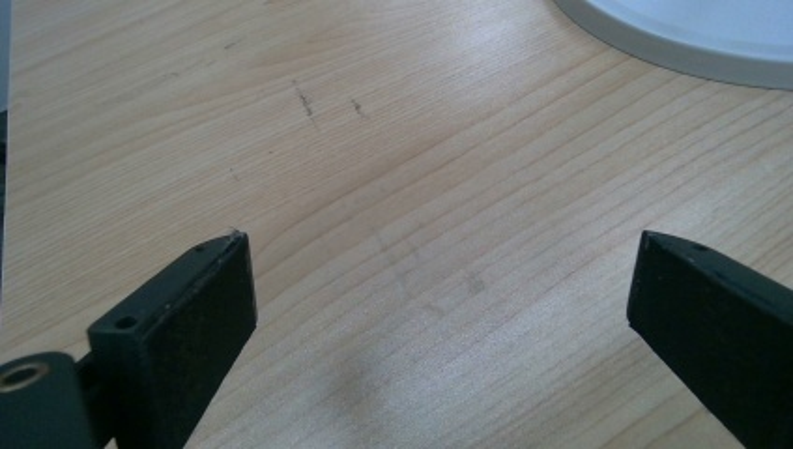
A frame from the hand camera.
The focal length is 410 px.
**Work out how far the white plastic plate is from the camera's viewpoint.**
15.5 centimeters

